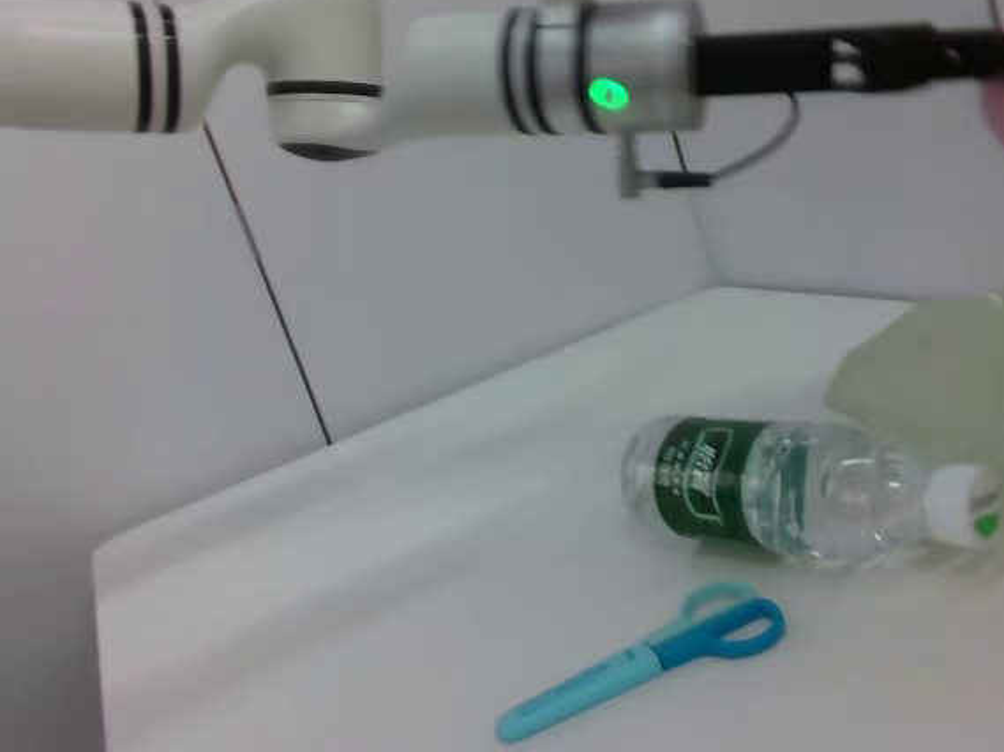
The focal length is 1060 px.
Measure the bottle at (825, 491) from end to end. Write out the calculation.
True size: about 18.1 cm
Edge pixels: (621, 469), (1000, 511)
Size in the image = sqrt((1000 - 621)^2 + (511 - 469)^2) = 381 px
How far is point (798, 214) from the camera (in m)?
0.902
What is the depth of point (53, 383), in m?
0.845
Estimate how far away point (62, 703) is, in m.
0.878
